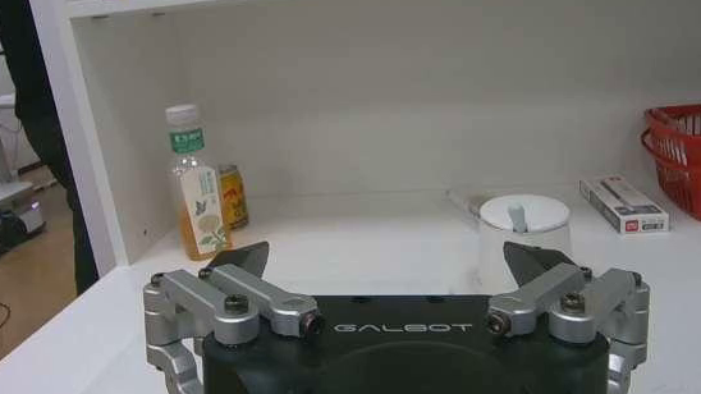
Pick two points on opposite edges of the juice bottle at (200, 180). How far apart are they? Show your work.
Actual size ~ 5.4 cm
Edges: (173, 185), (216, 178)
Apparent size = sqrt((216 - 173)**2 + (185 - 178)**2) = 44 px
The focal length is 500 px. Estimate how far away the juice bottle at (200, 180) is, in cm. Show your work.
Distance = focal length * actual size / apparent size = 500 * 5.4 / 44 = 61.4 cm
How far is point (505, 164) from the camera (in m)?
0.799
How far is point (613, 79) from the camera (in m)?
0.742
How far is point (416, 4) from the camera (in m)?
0.756
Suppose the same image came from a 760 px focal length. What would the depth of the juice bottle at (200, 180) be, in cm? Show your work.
Distance = focal length * actual size / apparent size = 760 * 5.4 / 44 = 93.3 cm
